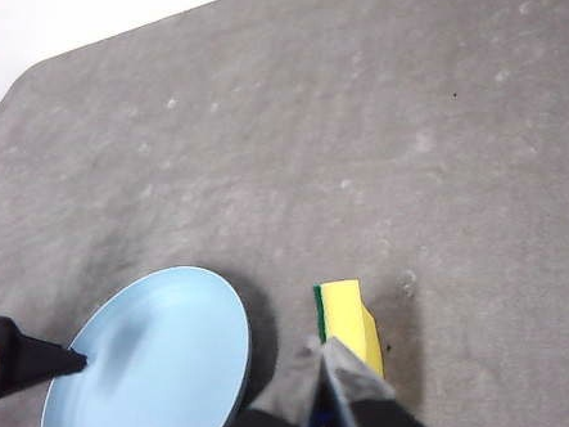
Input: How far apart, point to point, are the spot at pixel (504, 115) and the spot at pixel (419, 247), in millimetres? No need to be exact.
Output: 132 millimeters
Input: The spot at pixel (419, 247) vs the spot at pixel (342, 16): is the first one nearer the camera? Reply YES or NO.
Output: YES
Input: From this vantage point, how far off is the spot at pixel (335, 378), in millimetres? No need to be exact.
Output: 105 millimeters
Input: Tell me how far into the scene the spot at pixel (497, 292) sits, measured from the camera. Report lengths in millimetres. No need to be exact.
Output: 376 millimeters
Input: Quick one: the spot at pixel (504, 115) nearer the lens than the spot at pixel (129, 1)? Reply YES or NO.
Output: YES
